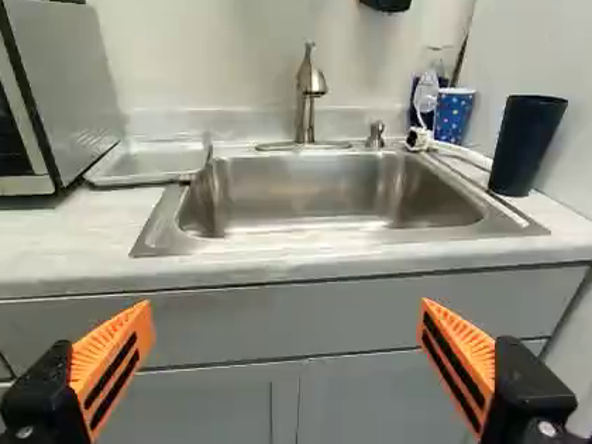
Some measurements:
Query: Pixel (190,199) is how far from pixel (272,85), in inches? Leave out the unit.
Result: 17.8
Query: depth from camera for pixel (272,85)
Report lengths in inches. Leave out the unit.
Result: 36.7
Query: Where along the depth axis is pixel (24,61), counting from the camera, in inches? Leave out the unit.
Result: 19.3
